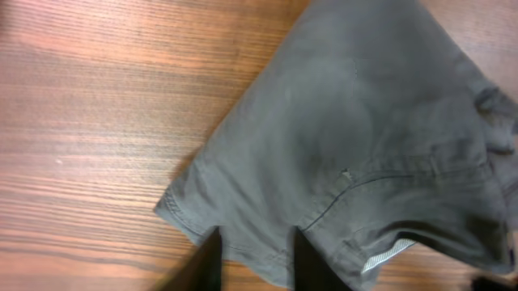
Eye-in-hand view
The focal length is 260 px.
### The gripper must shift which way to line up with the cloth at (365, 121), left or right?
Right!

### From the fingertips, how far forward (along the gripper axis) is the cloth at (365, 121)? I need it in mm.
Roughly 159 millimeters ahead of the tips.

